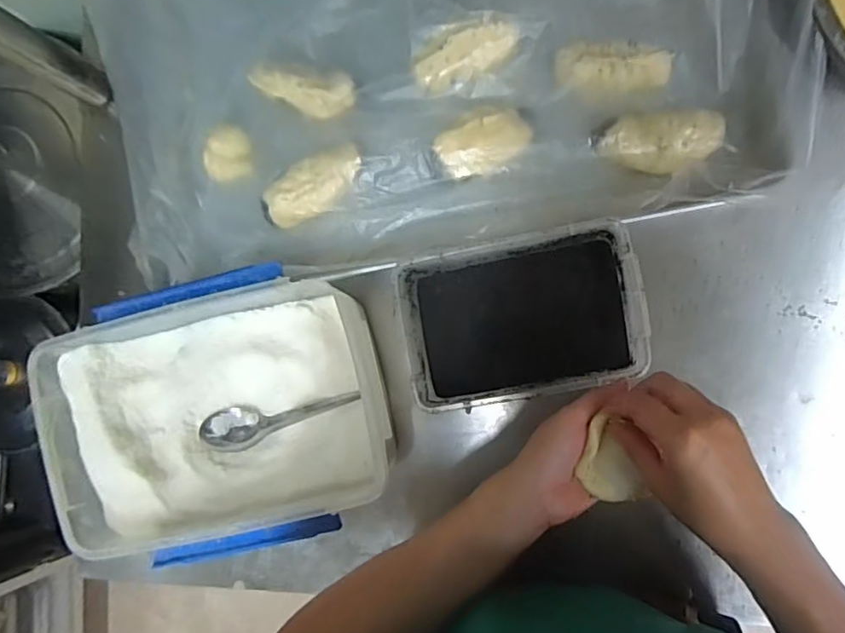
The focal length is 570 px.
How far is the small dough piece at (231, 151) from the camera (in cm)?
57.0
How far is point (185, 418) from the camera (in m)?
0.492
